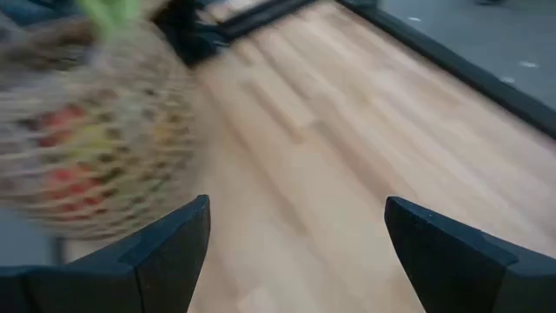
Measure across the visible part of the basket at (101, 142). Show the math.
Physical size ≈ 25.5 cm
Edges: (100, 43), (100, 237)
Apparent size = 237 - 43 = 194 px
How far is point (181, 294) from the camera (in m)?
0.080
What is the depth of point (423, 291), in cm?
8.4
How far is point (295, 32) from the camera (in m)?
0.655
